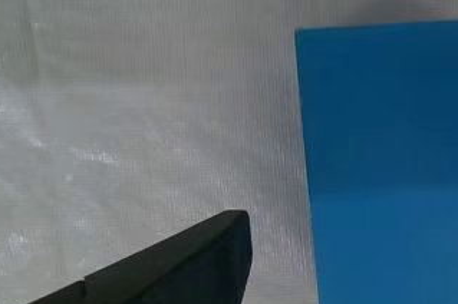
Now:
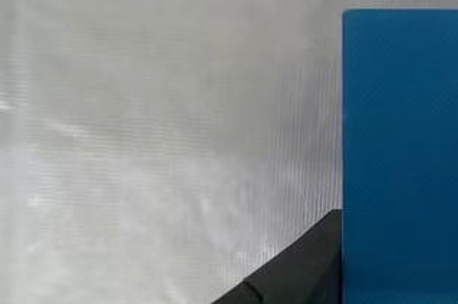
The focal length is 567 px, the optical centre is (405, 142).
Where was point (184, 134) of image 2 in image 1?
[202, 148]
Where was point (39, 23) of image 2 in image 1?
[61, 66]
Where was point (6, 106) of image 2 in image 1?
[43, 142]
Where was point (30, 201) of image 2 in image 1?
[77, 221]
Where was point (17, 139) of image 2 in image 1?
[57, 169]
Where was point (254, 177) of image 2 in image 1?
[268, 179]
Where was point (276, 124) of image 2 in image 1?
[281, 131]
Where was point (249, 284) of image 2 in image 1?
on the gripper
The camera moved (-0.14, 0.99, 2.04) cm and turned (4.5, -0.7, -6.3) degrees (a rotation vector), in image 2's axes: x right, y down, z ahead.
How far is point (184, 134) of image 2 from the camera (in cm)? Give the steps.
Same point in image 1: (202, 148)
Lens distortion: small
Without the rotation = (202, 148) rotated by (-4.5, 0.7, 6.3) degrees = (207, 171)
Disparity in y = 171 - 134 = 37 px
Pixels from centre = 171 - 142 = 29 px
Depth = (focal length × move down - pixels from centre × move ahead) / disparity = (567 × 0.99 - 29 × 2.04) / 37 = (561.33 - 59.16) / 37 = 502.17 / 37 = 13.6 cm
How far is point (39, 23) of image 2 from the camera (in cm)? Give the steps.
Same point in image 1: (61, 66)
Lens distortion: too large to triangulate
Depth by eye ≈ 13.5 cm
